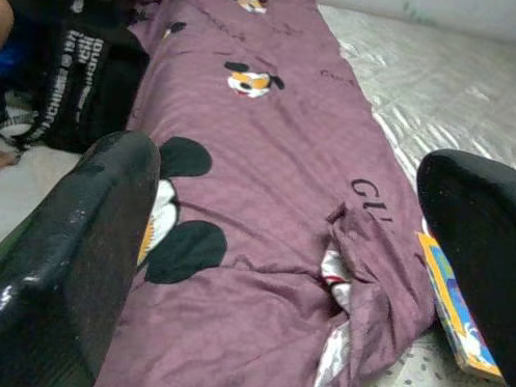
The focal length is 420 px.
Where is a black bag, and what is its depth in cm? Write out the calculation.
Position in the image: (99, 64)
Endpoints: (62, 148), (104, 28)
Apparent size = sqrt((104 - 62)^2 + (148 - 28)^2) = 127 px
Physical size: about 33.3 cm
Depth = focal length * physical size / apparent size = 420 * 33.3 / 127 = 110.1 cm
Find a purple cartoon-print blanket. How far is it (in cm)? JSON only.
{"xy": [283, 277], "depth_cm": 45.0}
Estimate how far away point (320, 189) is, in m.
0.594
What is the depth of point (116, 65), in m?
1.044
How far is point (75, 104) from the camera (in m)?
1.055
